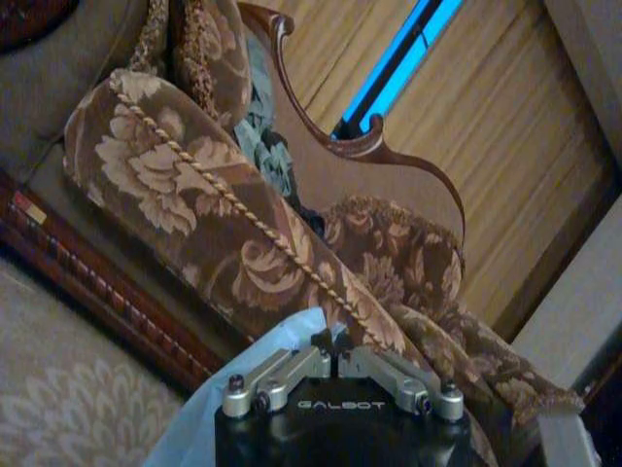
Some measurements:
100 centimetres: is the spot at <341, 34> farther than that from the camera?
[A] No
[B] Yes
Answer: [B] Yes
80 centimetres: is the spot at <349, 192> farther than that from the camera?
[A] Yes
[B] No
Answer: [A] Yes
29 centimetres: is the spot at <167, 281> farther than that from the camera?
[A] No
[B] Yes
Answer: [B] Yes
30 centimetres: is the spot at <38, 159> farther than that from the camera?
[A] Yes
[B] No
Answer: [A] Yes
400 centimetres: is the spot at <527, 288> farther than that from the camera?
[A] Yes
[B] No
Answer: [B] No
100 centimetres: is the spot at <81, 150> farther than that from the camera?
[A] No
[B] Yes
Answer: [A] No
